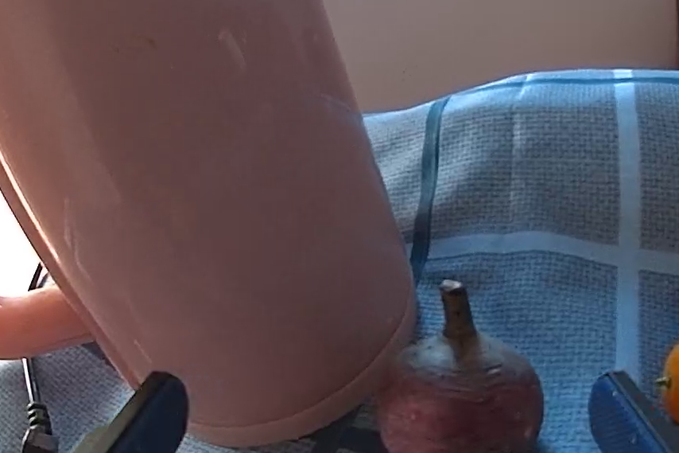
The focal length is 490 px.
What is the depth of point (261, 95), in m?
0.130
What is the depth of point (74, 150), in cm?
11.0
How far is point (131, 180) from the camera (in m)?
0.119
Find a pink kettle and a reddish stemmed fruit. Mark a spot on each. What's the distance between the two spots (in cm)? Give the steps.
Pink kettle: pixel (145, 91), depth ~ 11.0 cm
Reddish stemmed fruit: pixel (459, 422), depth ~ 12.4 cm
Difference across the image ~ 11.9 cm
Depth difference = 12.4 - 11.0 = 1.4 cm
Straight-line distance = sqrt(difference across the image**2 + depth difference**2) = sqrt(11.9**2 + 1.4**2) = 12.0 cm
